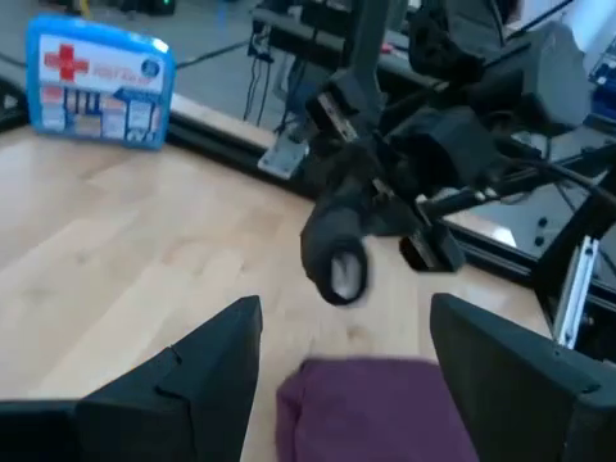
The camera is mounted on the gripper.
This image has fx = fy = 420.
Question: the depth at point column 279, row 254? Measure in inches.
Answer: Roughly 18.9 inches.

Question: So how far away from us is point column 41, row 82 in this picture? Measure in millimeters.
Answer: It's about 477 millimeters away.

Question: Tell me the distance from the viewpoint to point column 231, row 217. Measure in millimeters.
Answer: 509 millimeters from the camera.

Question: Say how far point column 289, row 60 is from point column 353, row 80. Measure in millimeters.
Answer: It comes to 729 millimeters.

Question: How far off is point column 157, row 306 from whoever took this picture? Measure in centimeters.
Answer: It's 36.6 centimeters away.

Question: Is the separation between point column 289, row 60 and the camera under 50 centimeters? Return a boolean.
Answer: false

